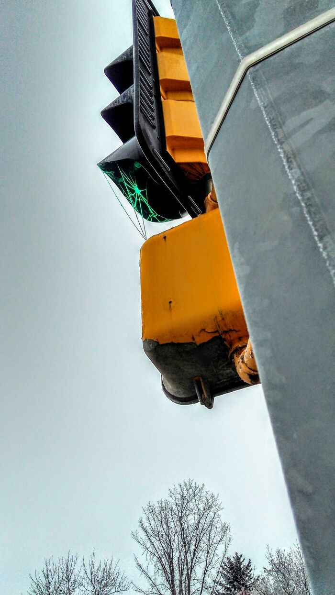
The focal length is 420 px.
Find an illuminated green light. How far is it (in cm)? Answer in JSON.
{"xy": [135, 193], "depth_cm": 151.8}
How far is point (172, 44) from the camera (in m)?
1.613
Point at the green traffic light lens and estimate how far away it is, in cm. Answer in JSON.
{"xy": [136, 187], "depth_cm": 147.8}
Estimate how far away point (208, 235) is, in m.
0.789
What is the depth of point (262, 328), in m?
0.403
